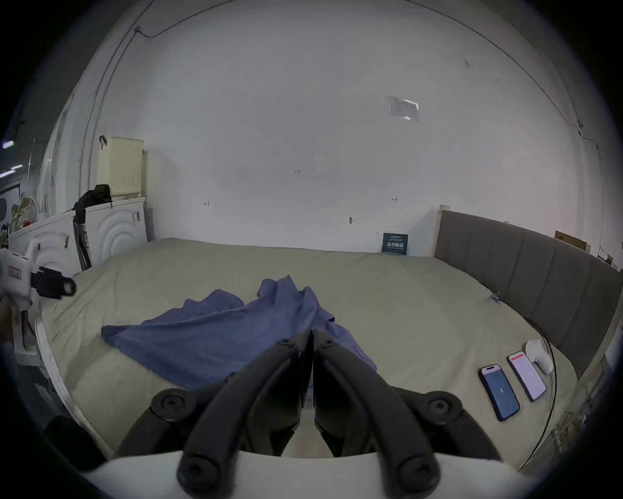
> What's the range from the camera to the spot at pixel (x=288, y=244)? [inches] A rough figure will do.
The depth is 46 inches.
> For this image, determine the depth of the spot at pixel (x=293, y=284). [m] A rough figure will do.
Approximately 0.57 metres.
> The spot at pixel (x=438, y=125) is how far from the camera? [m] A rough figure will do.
I'd say 0.87 metres.
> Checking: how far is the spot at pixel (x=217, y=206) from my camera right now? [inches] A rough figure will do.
Somewhere near 44 inches.
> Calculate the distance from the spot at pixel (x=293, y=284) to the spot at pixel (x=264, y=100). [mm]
About 1148 millimetres.
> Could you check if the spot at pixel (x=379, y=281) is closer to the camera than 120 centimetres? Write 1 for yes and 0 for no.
1
